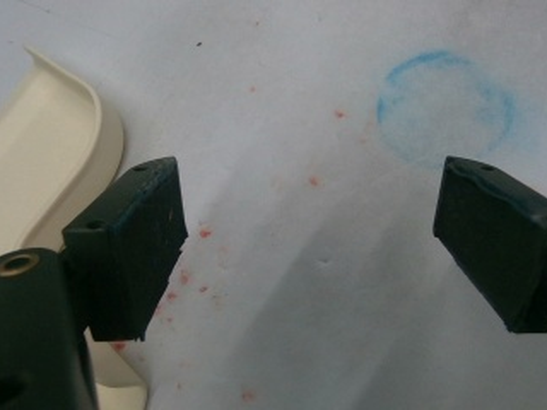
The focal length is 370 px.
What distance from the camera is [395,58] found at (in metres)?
0.143

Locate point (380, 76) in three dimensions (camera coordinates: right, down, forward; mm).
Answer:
(42, -50, 142)

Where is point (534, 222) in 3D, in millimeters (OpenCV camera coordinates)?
(48, 3, 66)

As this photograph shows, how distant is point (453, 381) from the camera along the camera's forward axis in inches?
3.97

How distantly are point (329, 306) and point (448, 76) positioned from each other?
0.094m

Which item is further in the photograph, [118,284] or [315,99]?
[315,99]

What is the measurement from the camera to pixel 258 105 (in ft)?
0.510

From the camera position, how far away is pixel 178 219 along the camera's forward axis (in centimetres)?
10.8

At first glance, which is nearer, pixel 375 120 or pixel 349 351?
pixel 349 351

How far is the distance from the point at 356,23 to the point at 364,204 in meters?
0.082

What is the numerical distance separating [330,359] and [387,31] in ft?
0.417

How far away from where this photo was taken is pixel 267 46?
16.5 centimetres

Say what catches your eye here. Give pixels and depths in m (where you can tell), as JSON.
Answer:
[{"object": "blue ring", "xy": [445, 106]}, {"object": "dustpan", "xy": [5, 197], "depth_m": 0.182}]

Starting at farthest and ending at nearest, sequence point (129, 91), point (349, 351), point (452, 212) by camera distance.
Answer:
point (129, 91)
point (349, 351)
point (452, 212)

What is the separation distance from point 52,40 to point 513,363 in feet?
0.882

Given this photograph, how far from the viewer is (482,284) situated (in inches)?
3.16

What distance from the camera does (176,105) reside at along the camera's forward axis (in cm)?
17.0

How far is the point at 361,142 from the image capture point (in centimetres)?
13.5
